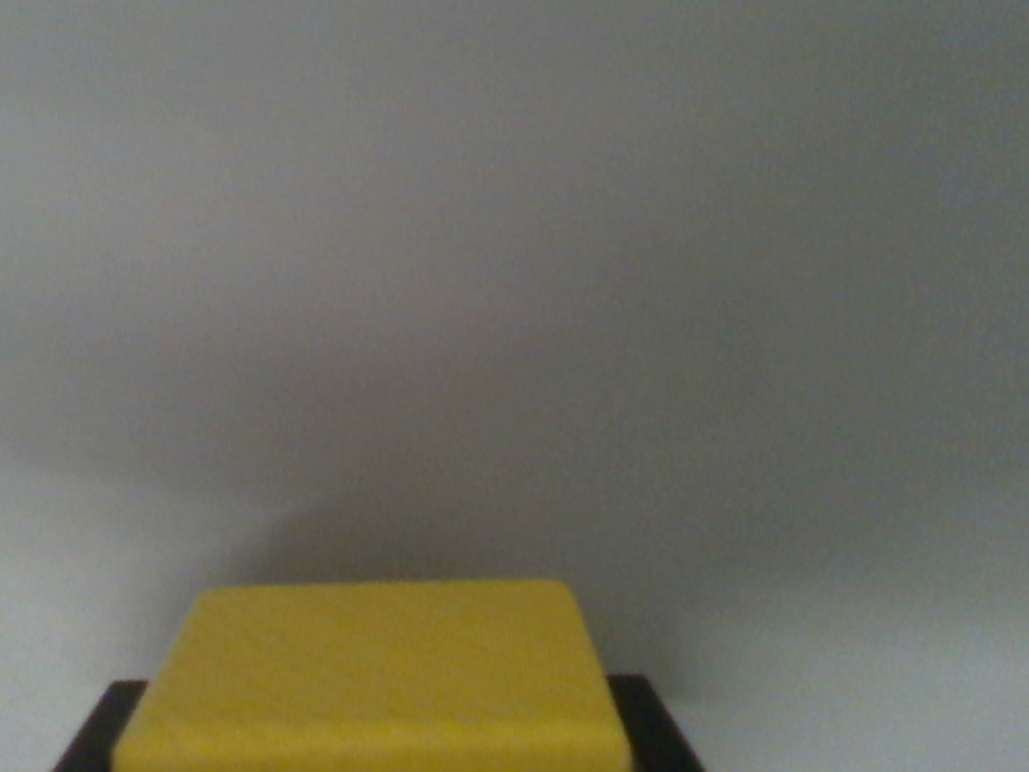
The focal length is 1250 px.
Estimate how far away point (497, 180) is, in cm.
14.7
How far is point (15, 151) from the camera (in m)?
0.15
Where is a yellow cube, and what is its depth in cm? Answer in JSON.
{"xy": [453, 674], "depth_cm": 11.9}
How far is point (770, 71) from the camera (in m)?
0.14
